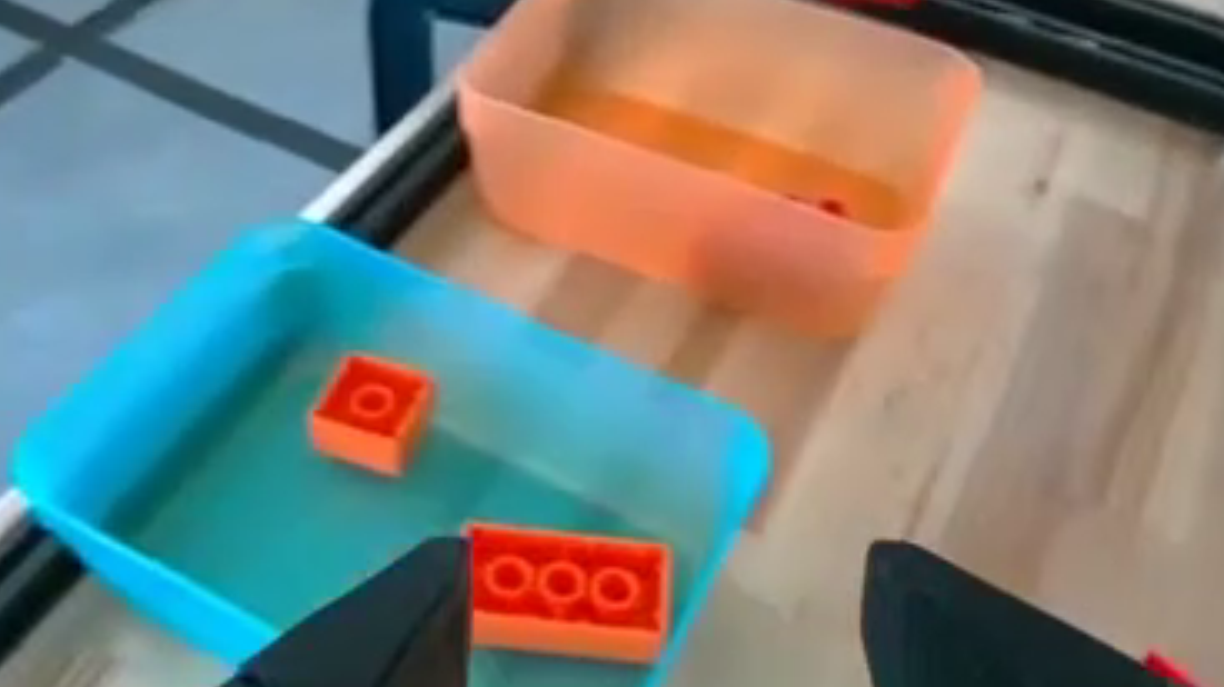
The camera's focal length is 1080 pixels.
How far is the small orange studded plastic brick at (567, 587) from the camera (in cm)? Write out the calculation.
Actual size ~ 3.6 cm
Endpoints: (560, 651), (573, 535)
Size in pixels = sqrt((573 - 560)**2 + (651 - 535)**2) = 117 px
Depth = focal length * actual size / size in pixels = 1080 * 3.6 / 117 = 33.2 cm
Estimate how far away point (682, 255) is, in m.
0.428
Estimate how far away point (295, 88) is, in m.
2.025
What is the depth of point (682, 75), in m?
0.510
